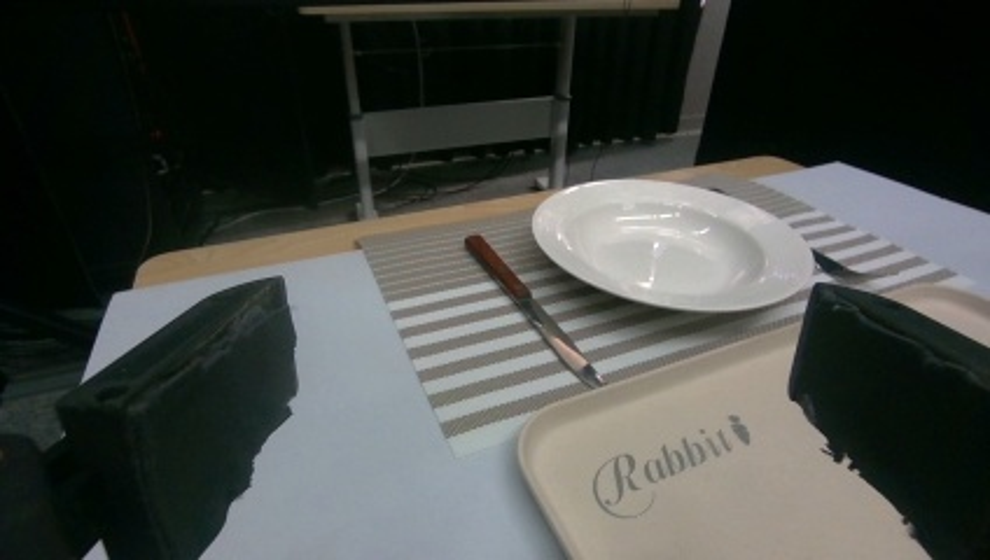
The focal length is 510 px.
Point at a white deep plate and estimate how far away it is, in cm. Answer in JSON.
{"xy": [668, 243], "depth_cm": 44.5}
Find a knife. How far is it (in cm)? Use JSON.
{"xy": [561, 344], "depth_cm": 33.6}
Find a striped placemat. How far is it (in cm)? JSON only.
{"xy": [493, 374], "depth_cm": 31.6}
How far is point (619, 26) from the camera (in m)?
2.27
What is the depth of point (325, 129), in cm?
209.3
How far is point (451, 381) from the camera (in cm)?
31.0
